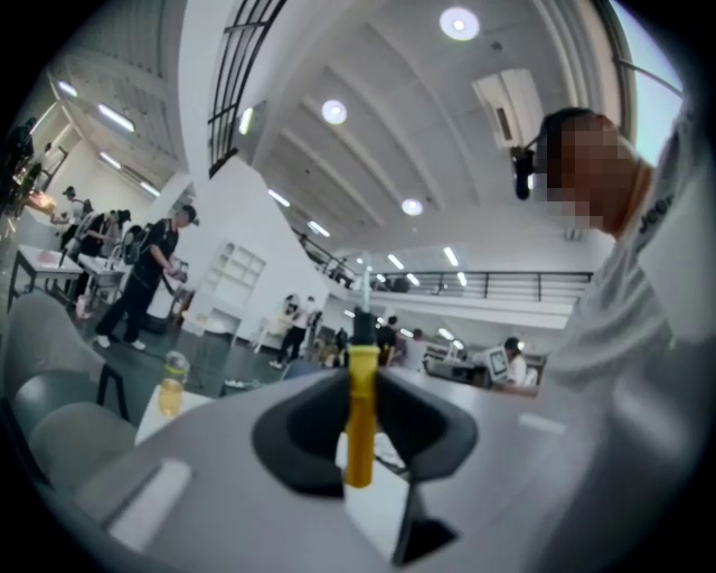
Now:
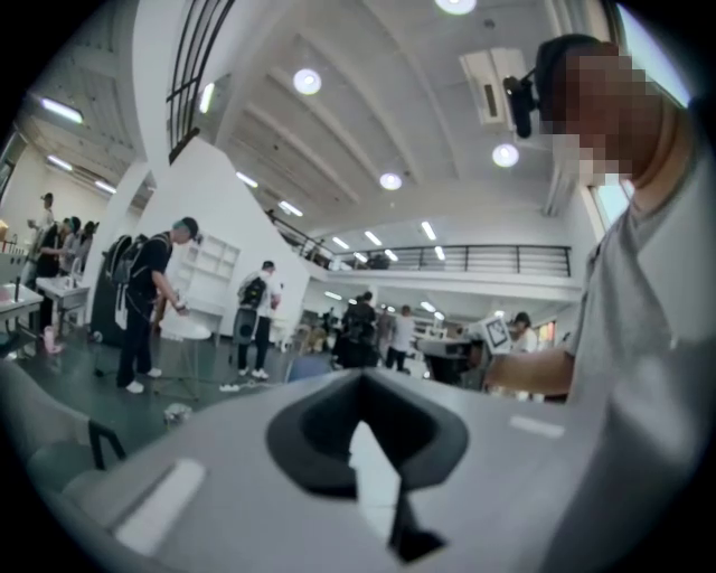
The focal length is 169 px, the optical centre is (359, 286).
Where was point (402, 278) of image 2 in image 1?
[420, 302]
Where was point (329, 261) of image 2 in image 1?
[351, 281]
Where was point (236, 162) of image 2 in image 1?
[270, 181]
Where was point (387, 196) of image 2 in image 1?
[410, 221]
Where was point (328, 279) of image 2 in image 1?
[347, 298]
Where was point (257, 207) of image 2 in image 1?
[285, 224]
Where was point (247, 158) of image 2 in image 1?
[281, 179]
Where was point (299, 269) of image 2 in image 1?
[319, 285]
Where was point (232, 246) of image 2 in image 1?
[259, 258]
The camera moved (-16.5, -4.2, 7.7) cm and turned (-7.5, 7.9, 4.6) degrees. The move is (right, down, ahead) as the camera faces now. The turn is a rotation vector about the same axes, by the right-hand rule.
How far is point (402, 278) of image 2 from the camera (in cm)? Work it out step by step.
Match in image 1: (420, 302)
Lens distortion: small
Corrected for the turn = (420, 302) rotated by (7.5, -7.9, -4.6) degrees = (395, 276)
Parallax in x = 395 - 402 = -7 px, too small to triangulate
Depth by eye ≈ 470.0 cm
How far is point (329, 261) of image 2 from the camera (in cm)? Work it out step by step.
Match in image 1: (351, 281)
Lens distortion: small
Corrected for the turn = (351, 281) rotated by (7.5, -7.9, -4.6) degrees = (326, 260)
Parallax in x = 326 - 329 = -3 px, too small to triangulate
Depth by eye ≈ 716.7 cm
